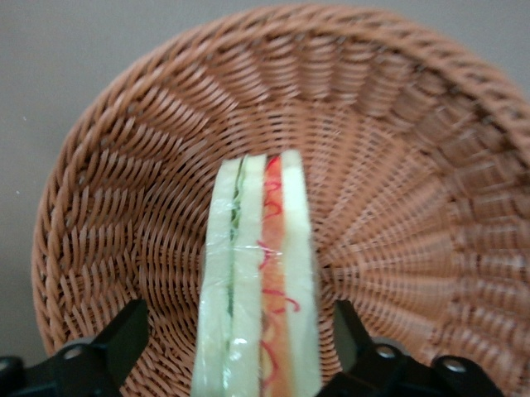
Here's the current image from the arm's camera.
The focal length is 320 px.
From the fingertips, how would one move along the gripper's axes to arrive at the basket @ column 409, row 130 (centimetres)?
=> right by 9.7, up by 9.0, forward by 4.2
